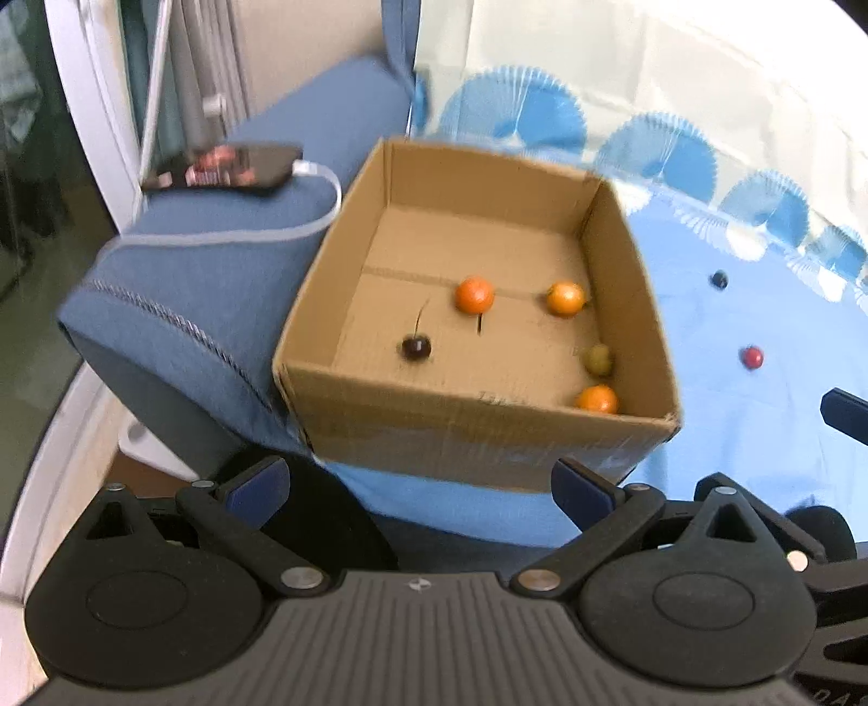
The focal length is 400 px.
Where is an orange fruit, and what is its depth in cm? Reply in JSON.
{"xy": [474, 295], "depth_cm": 39.2}
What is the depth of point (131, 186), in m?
0.770
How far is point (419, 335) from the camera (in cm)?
35.9
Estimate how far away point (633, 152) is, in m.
0.596
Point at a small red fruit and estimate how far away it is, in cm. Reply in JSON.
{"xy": [753, 356], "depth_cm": 40.7}
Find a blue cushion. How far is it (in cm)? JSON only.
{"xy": [228, 271], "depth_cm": 26.5}
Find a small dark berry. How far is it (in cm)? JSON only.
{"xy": [720, 279], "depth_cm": 48.7}
